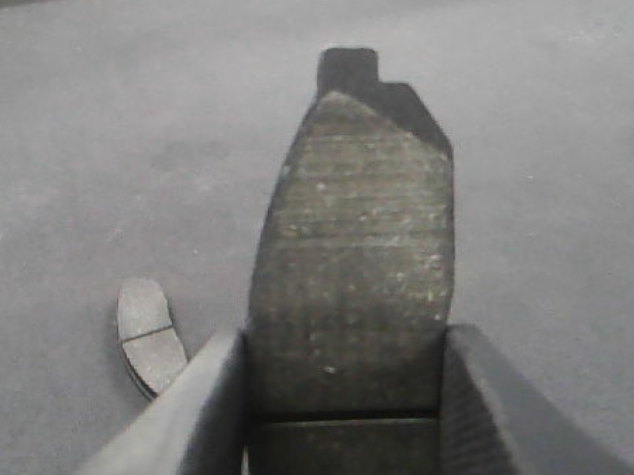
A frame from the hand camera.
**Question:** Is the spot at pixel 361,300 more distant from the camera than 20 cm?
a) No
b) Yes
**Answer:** a)

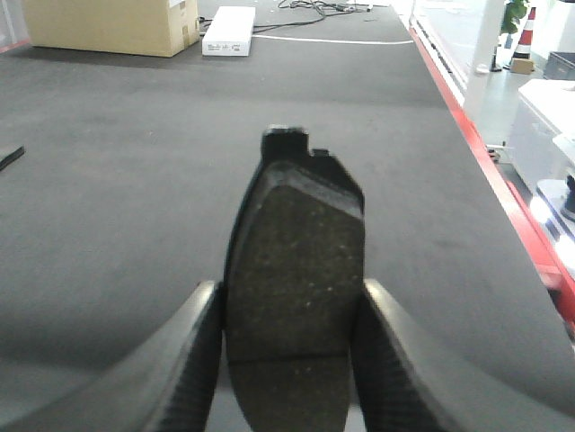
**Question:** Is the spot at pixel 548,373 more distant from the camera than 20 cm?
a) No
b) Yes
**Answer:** b)

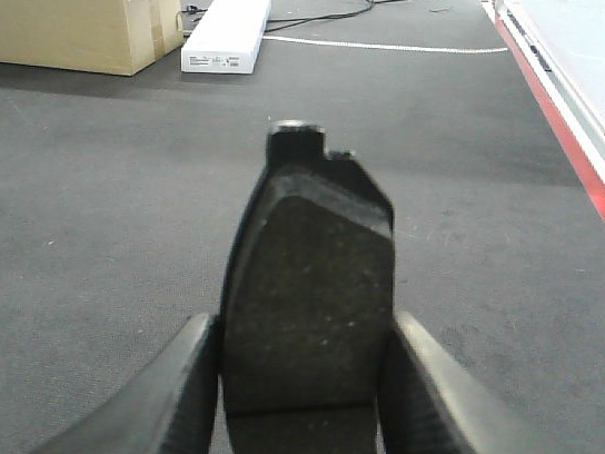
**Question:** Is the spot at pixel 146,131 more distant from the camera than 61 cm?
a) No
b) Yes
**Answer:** b)

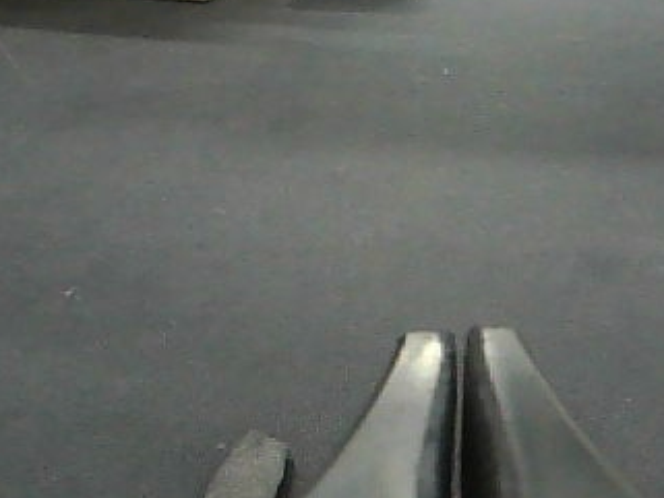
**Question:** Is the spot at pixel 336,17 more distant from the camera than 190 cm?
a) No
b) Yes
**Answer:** a)

